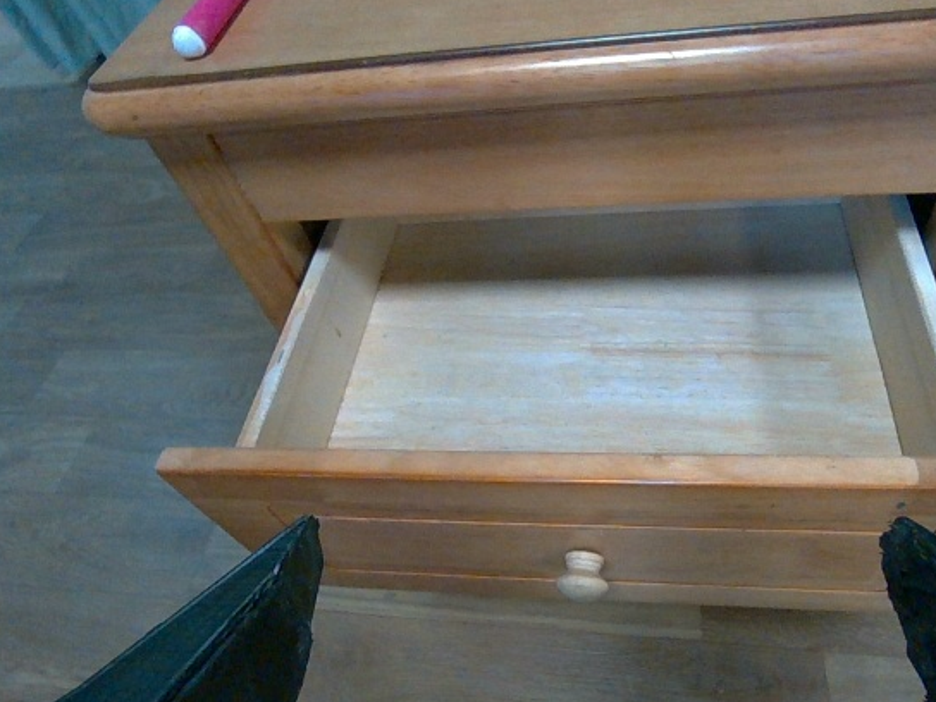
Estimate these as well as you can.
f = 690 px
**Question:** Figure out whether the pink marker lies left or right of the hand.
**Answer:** Left

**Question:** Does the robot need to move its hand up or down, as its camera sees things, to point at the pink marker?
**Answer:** Up

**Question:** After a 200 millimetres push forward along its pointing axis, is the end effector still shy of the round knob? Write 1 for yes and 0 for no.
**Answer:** 0

